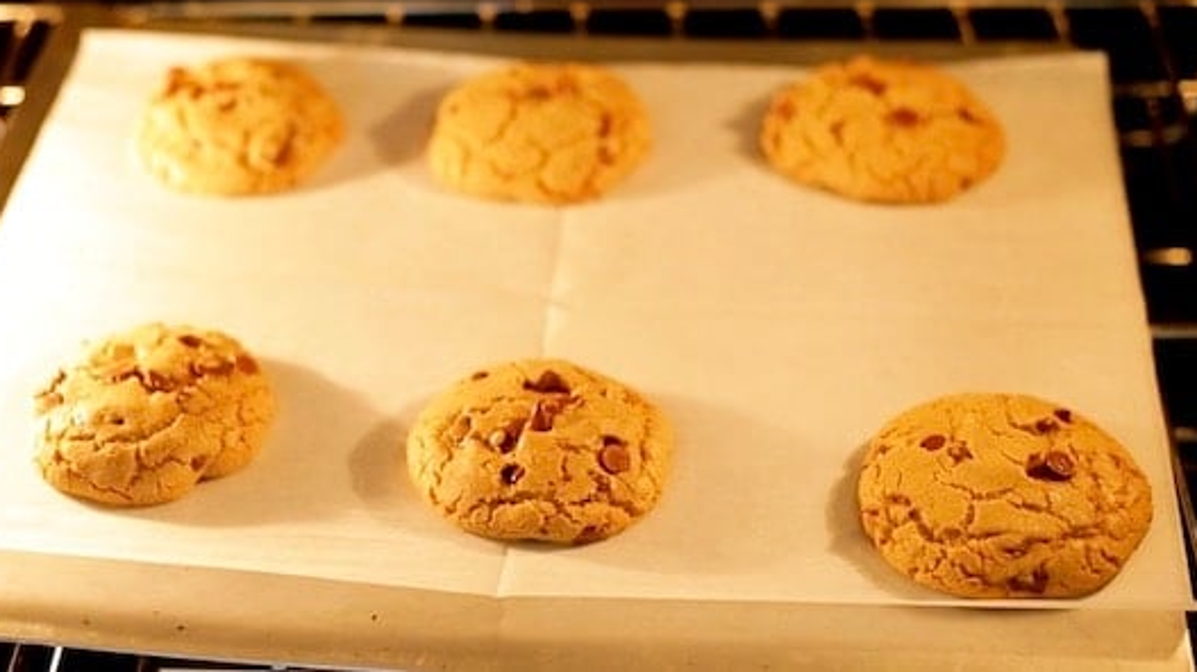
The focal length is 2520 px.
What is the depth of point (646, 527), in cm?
70.3
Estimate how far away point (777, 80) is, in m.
0.850
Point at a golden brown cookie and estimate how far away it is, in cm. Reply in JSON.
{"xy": [1002, 498], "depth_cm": 68.5}
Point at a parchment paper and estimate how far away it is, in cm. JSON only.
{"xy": [525, 284], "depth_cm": 77.8}
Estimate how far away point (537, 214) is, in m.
0.804
